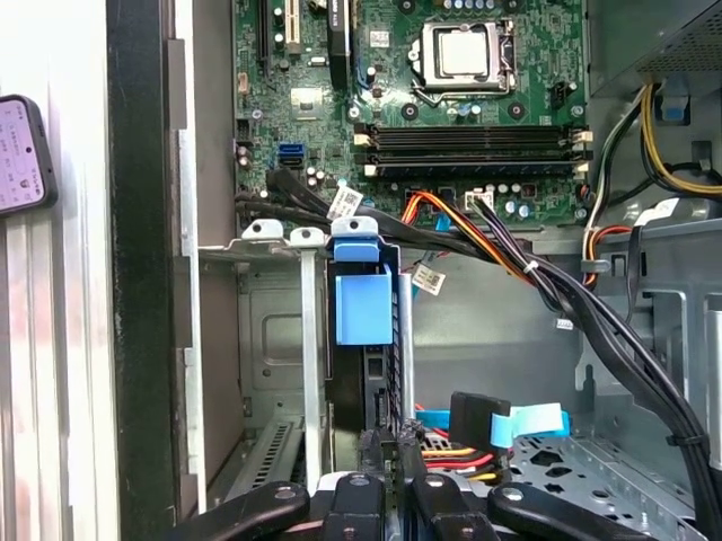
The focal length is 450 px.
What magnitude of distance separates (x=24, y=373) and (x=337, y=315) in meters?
0.287

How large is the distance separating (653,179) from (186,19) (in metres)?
0.286

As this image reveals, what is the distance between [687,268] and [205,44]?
0.279m

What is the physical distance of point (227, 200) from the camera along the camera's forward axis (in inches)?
11.05

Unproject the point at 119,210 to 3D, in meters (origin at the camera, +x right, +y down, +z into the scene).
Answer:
(-0.080, -0.022, 0.146)

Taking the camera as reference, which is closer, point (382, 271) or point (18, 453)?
point (382, 271)

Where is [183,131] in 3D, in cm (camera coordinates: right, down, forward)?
(-6.2, -5.0, 15.4)

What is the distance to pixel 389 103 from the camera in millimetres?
308

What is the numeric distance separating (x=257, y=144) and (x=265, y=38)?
7.3cm

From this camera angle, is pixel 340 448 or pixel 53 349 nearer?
pixel 340 448

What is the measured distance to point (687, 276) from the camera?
0.223m

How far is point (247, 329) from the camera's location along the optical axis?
31.7 cm

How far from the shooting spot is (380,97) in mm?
307

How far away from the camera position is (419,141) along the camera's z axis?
0.982ft

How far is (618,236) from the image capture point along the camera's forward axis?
0.890ft

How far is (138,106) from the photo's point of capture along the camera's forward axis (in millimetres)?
147

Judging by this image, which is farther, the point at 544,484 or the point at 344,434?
the point at 544,484
